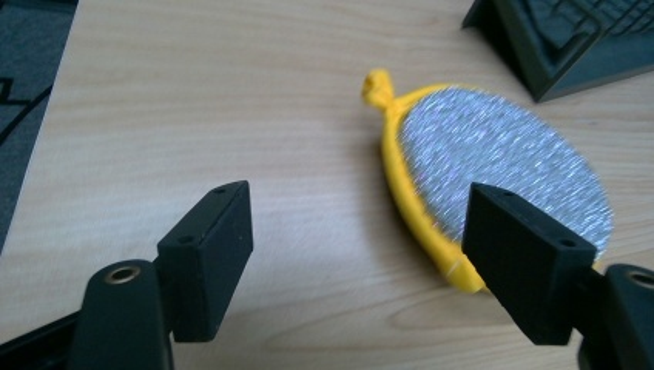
[INFO] the point at (466, 242) distance from viewpoint (centimeters): 10.3
[INFO] the point at (224, 264) distance from lens (centimeters): 8.0
[INFO] the point at (229, 238) depth value (centimeters): 8.3
[INFO] closer: the point at (573, 161) or the point at (321, 62): point at (573, 161)
[INFO] the point at (511, 204) depth (centimeters): 8.5
[INFO] camera range to the point at (343, 34) (centimeters): 23.7
